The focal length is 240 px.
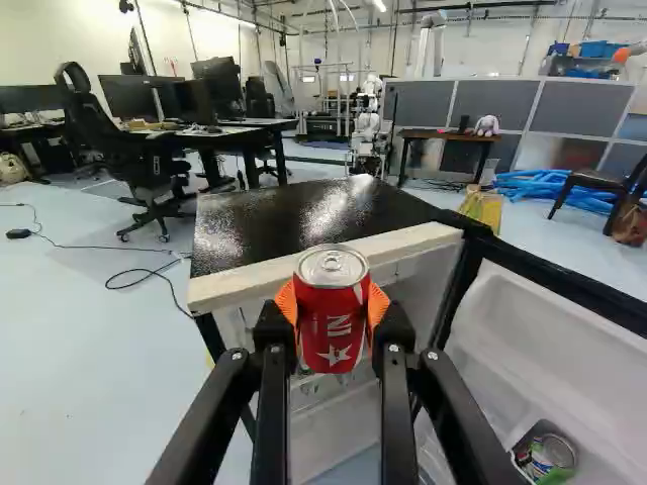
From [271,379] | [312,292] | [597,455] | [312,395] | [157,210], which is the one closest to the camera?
[271,379]

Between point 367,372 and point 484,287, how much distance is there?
51.2 cm

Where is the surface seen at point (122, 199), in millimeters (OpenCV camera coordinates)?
(-2368, -612, 2682)

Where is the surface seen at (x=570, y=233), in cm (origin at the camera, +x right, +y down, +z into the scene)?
(208.3, -17.5, 207.7)

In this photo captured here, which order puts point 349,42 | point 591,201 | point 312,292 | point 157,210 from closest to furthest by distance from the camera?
point 312,292, point 157,210, point 591,201, point 349,42

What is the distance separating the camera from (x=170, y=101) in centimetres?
219.8

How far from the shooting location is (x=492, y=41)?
18.473ft

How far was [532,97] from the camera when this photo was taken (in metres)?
2.633

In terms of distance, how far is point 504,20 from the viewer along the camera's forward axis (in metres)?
5.502

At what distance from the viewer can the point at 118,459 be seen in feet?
2.495

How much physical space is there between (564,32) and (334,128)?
5695 mm

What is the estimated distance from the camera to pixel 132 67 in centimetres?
312.1

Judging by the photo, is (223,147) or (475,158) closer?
(223,147)

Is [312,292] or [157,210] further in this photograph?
[157,210]

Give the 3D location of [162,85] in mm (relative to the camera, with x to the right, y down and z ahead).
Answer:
(-1536, -1517, 2125)

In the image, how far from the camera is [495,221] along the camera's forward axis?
1996 millimetres

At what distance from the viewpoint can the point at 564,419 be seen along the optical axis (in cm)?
31.9

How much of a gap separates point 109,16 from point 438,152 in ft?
19.759

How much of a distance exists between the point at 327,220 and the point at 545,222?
2.715 m

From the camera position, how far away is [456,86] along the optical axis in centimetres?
282.6

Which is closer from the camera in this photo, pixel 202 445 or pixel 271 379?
pixel 202 445

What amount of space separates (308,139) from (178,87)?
422.5 centimetres

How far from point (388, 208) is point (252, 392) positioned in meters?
0.447
